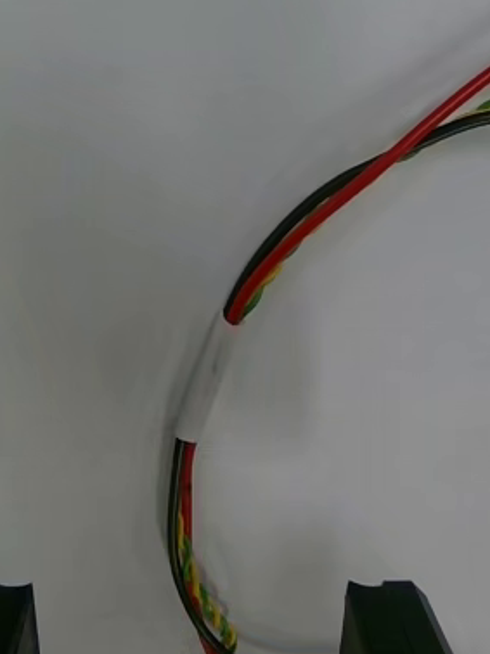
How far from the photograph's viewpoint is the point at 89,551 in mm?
133

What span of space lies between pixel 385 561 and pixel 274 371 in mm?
49

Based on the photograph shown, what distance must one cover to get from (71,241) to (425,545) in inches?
3.53

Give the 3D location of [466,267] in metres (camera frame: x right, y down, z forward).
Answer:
(0.036, -0.010, 0.113)

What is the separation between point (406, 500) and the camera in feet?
0.438

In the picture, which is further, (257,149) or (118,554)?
(118,554)

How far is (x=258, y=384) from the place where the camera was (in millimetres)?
119

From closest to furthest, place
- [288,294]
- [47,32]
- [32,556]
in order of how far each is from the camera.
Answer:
[47,32] < [288,294] < [32,556]

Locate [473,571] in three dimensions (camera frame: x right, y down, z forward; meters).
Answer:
(0.045, 0.048, 0.143)

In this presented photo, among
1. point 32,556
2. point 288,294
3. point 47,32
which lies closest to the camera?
point 47,32

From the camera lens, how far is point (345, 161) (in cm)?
10.3

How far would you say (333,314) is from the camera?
0.114 meters

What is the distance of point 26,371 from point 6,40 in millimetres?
53

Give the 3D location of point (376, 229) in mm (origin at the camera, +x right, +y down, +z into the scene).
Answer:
(21, -16, 108)

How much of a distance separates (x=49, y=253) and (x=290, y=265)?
38mm

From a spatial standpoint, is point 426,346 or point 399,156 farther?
point 426,346

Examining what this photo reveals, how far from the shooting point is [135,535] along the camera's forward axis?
13.2 cm

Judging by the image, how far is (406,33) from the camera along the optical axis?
0.095 m

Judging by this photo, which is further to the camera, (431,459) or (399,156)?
(431,459)

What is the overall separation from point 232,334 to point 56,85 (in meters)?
0.048

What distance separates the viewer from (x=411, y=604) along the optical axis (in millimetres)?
102

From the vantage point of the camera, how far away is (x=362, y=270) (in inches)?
4.38

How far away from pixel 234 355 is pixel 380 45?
0.176 ft
